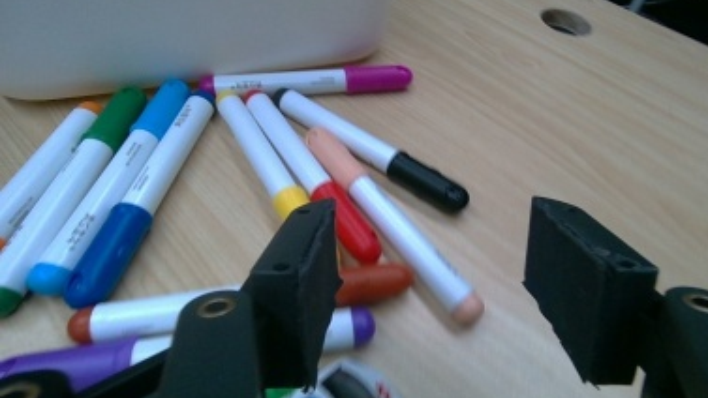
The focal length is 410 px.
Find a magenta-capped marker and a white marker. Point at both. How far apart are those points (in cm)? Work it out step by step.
Magenta-capped marker: pixel (374, 77), depth ≈ 27.2 cm
White marker: pixel (51, 271), depth ≈ 16.2 cm
Offset in the image plane ≈ 16.5 cm
Depth offset = 27.2 − 16.2 = 11.0 cm
Total distance = √(offset in the image plane² + depth offset²) = √(16.5² + 11.0²) = 19.8 cm
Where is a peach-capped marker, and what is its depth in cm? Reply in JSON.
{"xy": [451, 290], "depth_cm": 18.1}
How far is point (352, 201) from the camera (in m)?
0.214
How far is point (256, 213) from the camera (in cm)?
20.9
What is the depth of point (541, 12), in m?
0.391
